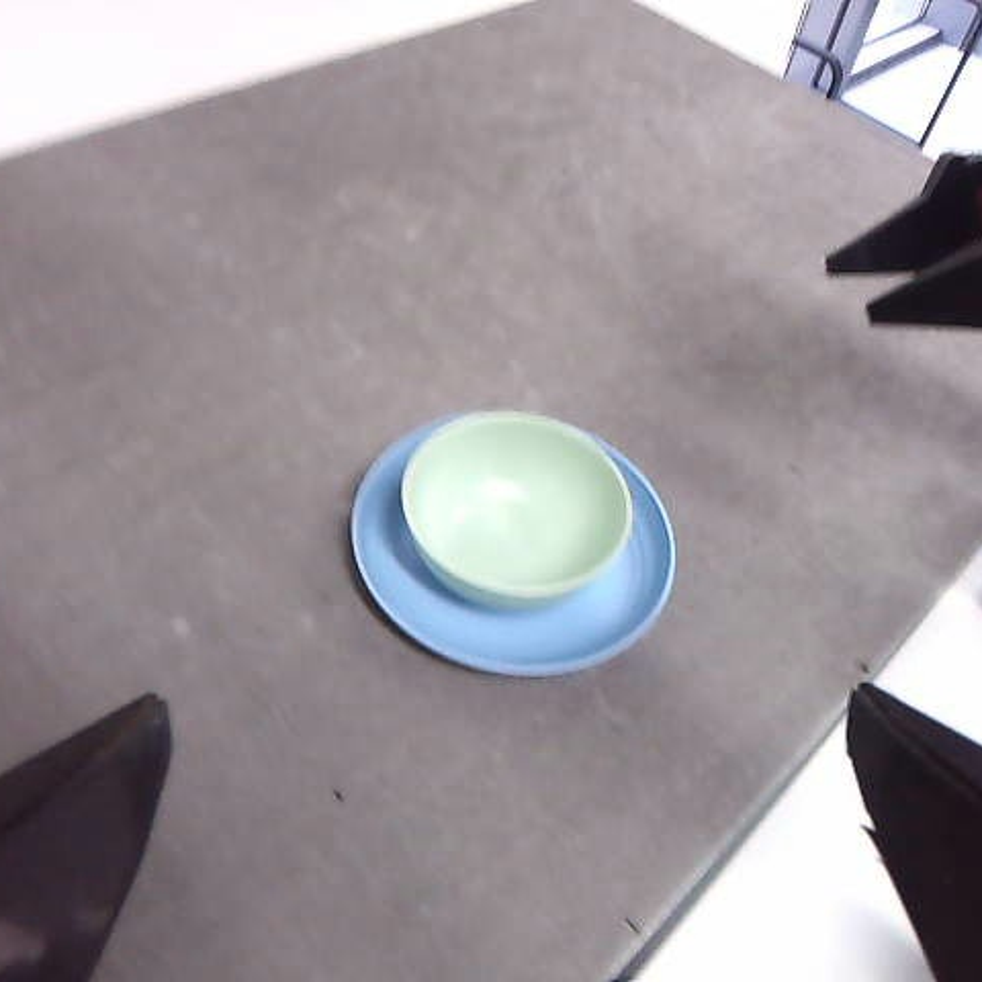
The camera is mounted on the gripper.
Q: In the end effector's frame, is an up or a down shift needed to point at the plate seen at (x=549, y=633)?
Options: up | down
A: down
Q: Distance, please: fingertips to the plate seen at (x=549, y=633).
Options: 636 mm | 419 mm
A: 419 mm
